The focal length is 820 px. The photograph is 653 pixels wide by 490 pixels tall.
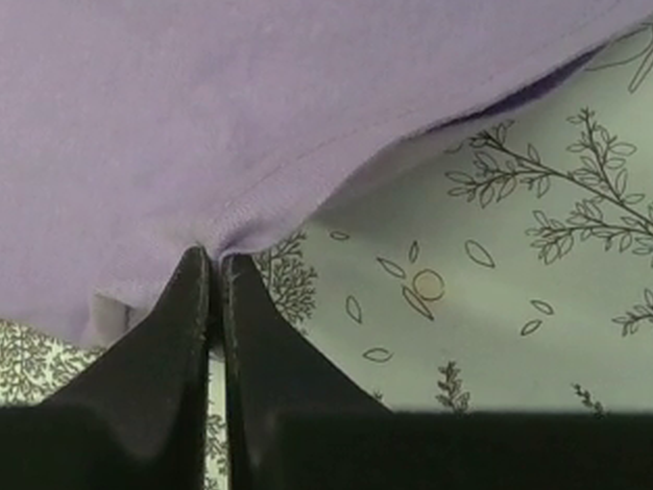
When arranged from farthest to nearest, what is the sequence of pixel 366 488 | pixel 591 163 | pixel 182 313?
pixel 591 163 > pixel 182 313 > pixel 366 488

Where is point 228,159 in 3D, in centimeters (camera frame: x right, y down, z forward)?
(-2.6, -2.2, 21.2)

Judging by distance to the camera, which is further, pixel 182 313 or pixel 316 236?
pixel 316 236

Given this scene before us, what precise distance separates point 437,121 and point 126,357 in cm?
11.4

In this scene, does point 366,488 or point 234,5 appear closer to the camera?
point 366,488

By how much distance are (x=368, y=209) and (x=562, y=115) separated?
0.050 metres

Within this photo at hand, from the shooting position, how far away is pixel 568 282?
193 mm

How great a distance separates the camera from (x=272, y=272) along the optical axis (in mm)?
212

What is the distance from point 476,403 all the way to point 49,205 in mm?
127

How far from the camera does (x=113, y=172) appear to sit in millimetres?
223

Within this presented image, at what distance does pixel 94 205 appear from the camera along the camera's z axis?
0.739 feet

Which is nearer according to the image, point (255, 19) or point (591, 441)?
point (591, 441)

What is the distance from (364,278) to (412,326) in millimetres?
16

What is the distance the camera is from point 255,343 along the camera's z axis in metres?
0.100

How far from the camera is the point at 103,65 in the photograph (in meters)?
0.221

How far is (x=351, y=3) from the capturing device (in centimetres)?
19.9

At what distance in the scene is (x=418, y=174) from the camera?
7.87 inches

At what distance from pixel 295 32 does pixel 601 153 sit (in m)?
0.078

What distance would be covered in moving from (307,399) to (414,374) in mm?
124

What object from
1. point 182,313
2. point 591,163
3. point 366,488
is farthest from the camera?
point 591,163

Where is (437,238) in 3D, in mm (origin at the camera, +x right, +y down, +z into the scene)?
(26, -2, 200)

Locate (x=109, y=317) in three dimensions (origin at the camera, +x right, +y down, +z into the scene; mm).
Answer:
(-60, 20, 223)

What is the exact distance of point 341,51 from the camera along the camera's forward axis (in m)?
0.202
